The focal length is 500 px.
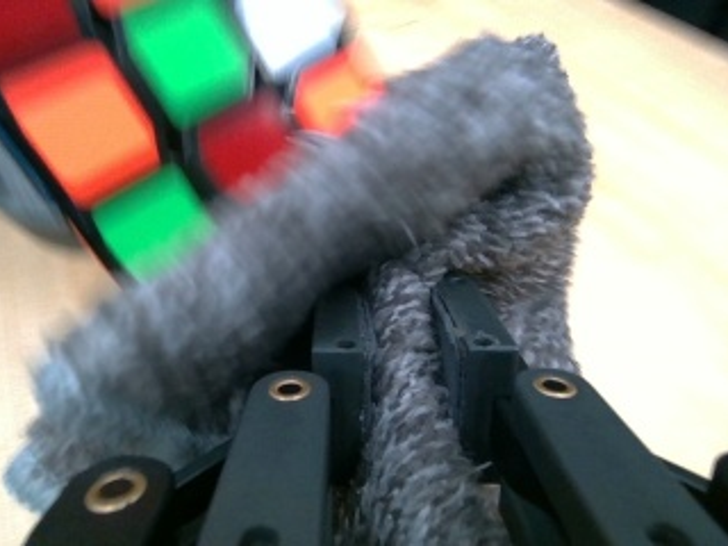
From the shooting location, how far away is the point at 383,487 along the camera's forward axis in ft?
0.243

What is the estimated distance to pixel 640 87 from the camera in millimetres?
364

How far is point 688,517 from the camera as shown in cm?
4.8

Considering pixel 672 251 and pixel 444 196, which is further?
pixel 672 251

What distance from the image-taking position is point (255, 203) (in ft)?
0.264

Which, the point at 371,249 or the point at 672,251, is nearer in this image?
the point at 371,249

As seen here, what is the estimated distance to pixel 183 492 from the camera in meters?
0.061

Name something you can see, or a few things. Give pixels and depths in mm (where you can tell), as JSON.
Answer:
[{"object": "cube", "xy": [142, 126]}, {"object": "cloth", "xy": [403, 296], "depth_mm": 91}]

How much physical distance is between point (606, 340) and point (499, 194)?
0.503ft

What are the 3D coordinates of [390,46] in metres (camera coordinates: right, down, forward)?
(0.020, -0.173, 0.378)

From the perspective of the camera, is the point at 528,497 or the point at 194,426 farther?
the point at 194,426

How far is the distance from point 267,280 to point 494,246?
0.143ft

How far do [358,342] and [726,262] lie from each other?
25.7 cm

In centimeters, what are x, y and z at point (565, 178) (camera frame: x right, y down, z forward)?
(3.8, -1.8, 9.3)

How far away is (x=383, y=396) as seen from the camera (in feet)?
0.267

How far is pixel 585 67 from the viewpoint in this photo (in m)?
0.379

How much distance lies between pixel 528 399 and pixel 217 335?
48 mm

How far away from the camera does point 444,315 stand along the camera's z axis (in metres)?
0.084
